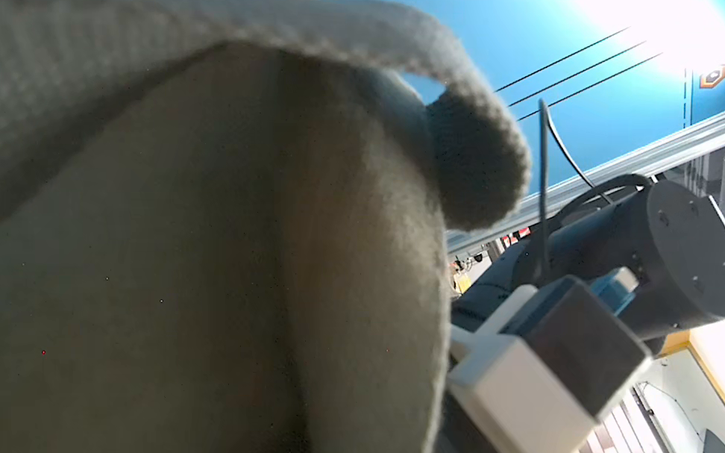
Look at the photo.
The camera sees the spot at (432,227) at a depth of 2.7 in.
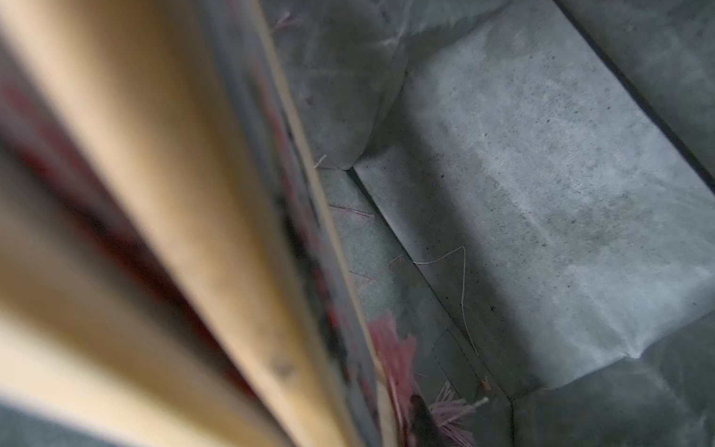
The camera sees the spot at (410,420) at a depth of 3.2 in.
